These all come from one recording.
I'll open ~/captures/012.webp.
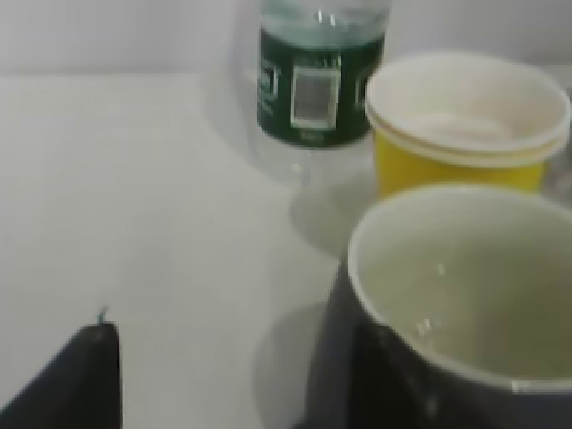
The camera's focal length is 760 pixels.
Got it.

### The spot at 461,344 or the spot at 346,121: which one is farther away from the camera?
the spot at 346,121

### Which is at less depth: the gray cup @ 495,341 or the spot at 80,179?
the gray cup @ 495,341

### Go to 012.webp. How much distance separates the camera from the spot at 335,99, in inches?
13.4 inches

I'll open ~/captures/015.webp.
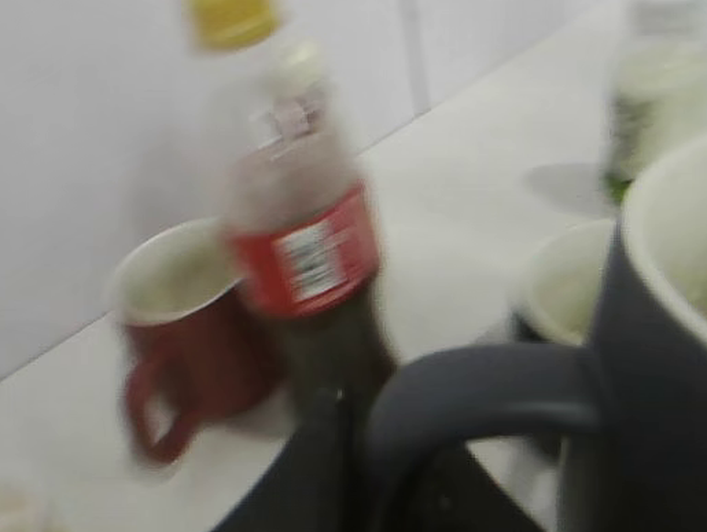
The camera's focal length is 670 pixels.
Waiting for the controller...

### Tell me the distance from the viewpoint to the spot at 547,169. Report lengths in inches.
19.3 inches

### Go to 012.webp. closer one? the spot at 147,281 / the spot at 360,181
the spot at 147,281

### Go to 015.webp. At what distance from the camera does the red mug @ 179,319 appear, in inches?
13.0 inches

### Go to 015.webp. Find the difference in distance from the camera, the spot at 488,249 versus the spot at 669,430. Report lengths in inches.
14.4 inches

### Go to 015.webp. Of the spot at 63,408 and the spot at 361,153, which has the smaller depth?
the spot at 63,408

